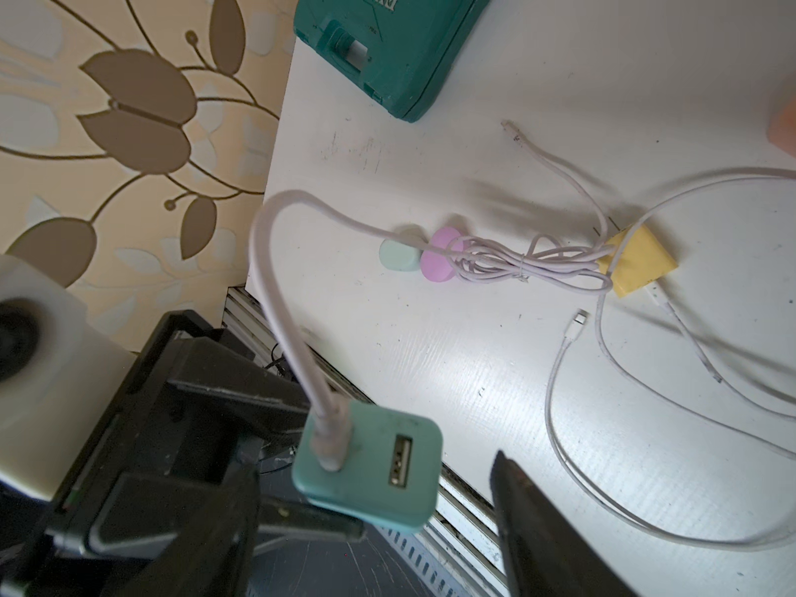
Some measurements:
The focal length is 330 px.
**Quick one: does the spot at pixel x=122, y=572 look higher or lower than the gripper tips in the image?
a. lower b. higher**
a

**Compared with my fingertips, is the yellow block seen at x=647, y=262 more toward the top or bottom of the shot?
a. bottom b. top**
b

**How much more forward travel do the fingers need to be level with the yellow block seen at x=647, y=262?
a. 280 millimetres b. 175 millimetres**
b

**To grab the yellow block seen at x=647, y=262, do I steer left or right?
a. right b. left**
a

